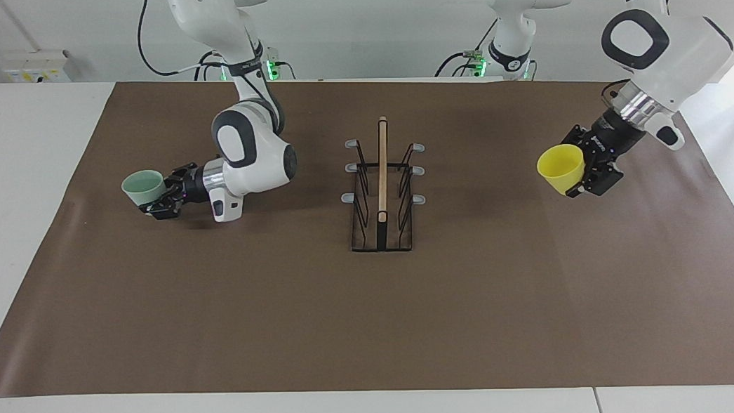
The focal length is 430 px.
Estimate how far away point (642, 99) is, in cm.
69.3
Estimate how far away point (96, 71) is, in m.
1.94
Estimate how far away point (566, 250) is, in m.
0.95
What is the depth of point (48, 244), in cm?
93.6
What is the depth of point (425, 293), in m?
0.89
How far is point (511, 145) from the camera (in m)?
1.12
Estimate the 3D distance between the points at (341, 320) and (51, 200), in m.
0.74
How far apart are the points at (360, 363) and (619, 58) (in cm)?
70.8
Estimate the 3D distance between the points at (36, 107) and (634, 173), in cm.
158.0
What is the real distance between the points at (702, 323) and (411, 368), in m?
0.59
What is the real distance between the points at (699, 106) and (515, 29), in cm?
57.0
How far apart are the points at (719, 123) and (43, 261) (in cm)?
170.4
